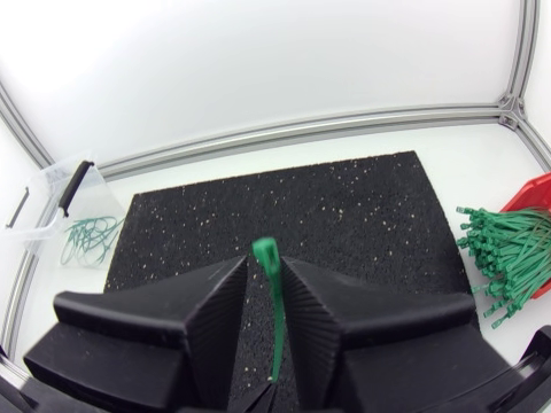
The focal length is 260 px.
**Which object has the greater depth, the spot at pixel 188,47 or the spot at pixel 265,318?**
the spot at pixel 188,47

**The spot at pixel 172,86 — depth?**
approx. 47 centimeters

**If I'm looking through this camera, how far away is the spot at pixel 114,38?**
approx. 36 centimeters

**which one closer to camera, the spot at pixel 85,139 or the spot at pixel 90,209?**
the spot at pixel 90,209

**distance from camera to the spot at pixel 108,140?**
approx. 57 centimeters

**How far is the spot at pixel 90,209 from the spot at pixel 85,139?**
approx. 23 centimeters

**Please estimate how far the spot at pixel 172,86 lies from the spot at pixel 114,38.**
approx. 17 centimeters

**How much distance lies between the spot at pixel 108,140 and the spot at pixel 265,318, point to point?**
approx. 58 centimeters

